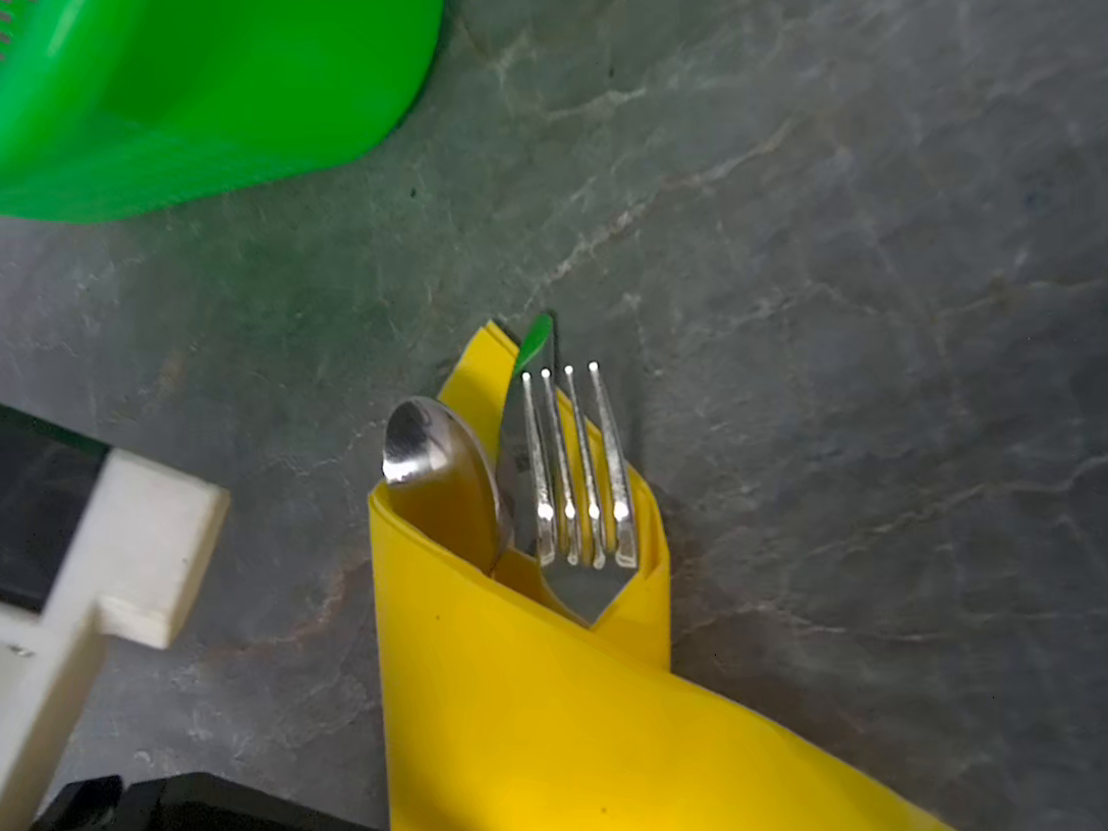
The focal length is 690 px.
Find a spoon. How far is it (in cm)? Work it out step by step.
Pixel: (445, 496)
Endpoints: (385, 434), (509, 523)
Apparent size = √((509 − 385)² + (523 − 434)²) = 153 px
Real size ≈ 3.8 cm
Distance = focal length × real size ÷ apparent size = 690 × 3.8 ÷ 153 = 17.1 cm
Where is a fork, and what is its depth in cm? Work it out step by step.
Pixel: (588, 530)
Endpoints: (527, 448), (619, 439)
Apparent size = √((619 − 527)² + (448 − 439)²) = 92 px
Real size ≈ 2.2 cm
Distance = focal length × real size ÷ apparent size = 690 × 2.2 ÷ 92 = 16.5 cm
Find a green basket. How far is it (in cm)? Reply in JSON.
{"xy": [38, 71], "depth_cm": 10.5}
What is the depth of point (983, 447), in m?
0.11
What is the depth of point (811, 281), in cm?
12.9
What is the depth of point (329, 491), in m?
0.21
